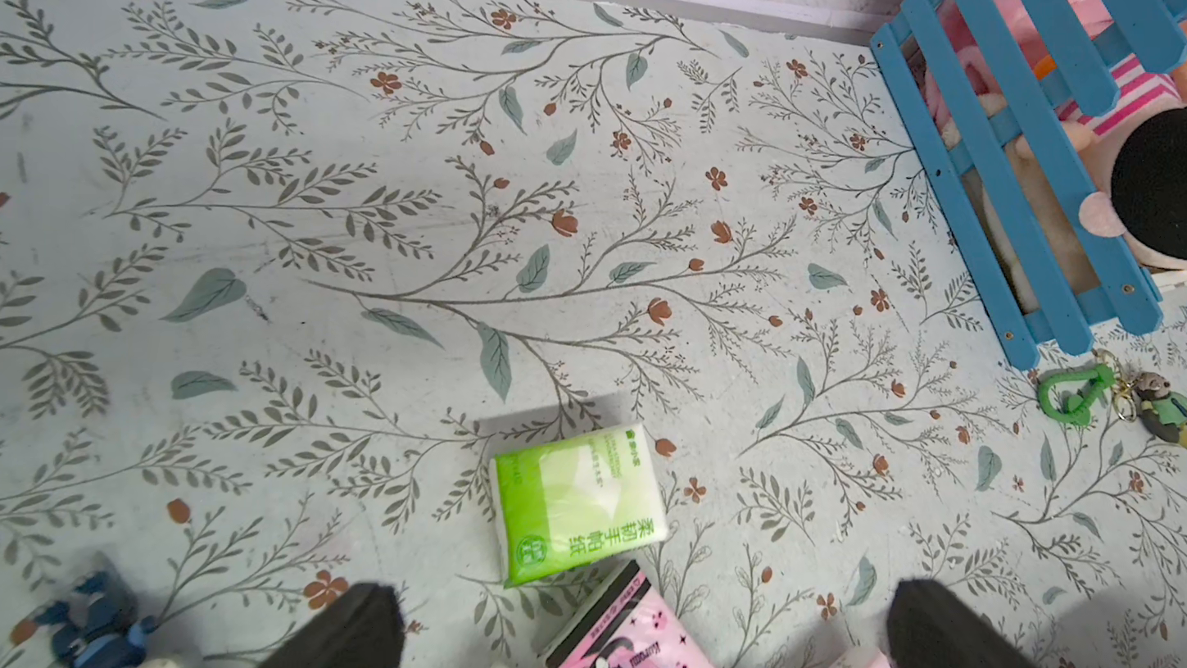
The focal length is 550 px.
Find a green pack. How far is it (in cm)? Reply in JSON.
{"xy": [580, 502], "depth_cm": 25.4}
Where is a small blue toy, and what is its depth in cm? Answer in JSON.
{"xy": [96, 628], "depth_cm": 19.2}
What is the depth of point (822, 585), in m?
0.31
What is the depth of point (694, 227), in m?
0.37
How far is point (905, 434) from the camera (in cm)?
36.4
